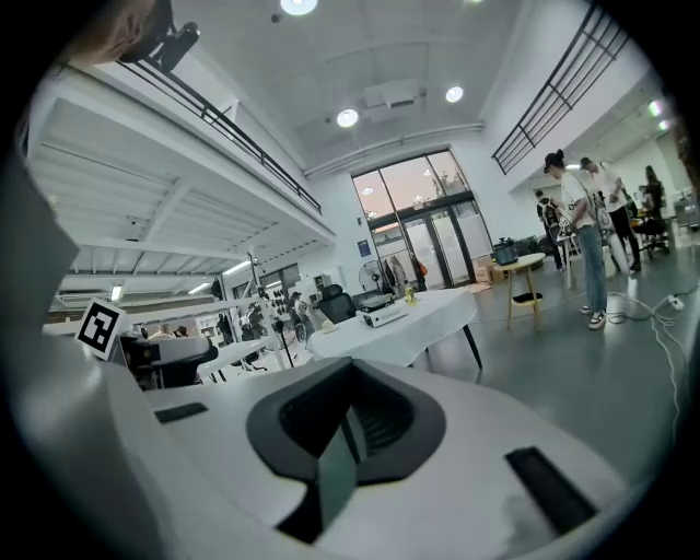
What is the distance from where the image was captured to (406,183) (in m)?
4.804

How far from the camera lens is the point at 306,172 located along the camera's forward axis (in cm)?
472.9

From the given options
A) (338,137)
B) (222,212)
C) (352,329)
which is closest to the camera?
(352,329)

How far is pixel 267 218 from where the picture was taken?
2.904 meters

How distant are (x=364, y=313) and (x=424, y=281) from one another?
3.606m

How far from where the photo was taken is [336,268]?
4615mm

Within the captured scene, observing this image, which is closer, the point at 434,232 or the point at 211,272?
the point at 211,272

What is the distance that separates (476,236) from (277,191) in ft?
17.673

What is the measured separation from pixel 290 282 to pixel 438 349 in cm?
490.6

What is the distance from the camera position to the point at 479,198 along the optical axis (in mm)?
4051

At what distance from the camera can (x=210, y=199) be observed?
1.797m

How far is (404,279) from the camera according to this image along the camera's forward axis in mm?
4270

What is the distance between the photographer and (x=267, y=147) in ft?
9.756

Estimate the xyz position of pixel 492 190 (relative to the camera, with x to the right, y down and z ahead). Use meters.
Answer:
(4.471, -2.623, 3.872)

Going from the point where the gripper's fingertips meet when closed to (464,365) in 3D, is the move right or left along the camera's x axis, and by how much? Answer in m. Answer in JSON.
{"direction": "right", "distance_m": 1.075}

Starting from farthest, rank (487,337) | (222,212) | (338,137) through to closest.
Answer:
(338,137)
(222,212)
(487,337)

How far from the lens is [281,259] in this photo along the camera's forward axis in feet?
17.373

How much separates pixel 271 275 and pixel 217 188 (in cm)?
457.0

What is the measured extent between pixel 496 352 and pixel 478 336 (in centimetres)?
46.0

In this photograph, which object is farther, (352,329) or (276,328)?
(276,328)

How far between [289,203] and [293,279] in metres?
3.286

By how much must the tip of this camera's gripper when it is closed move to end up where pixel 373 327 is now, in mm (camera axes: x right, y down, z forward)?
(147, 270, 857)

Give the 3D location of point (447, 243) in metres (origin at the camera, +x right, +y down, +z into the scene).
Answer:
(2.916, -0.925, 4.460)

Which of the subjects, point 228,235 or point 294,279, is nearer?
point 228,235

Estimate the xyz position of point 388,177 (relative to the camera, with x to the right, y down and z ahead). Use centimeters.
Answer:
(127.7, -320.7, 493.4)

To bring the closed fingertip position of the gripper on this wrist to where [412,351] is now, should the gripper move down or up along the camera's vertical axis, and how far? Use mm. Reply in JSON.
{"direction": "down", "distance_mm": 378}

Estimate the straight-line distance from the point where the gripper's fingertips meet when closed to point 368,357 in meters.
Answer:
0.751
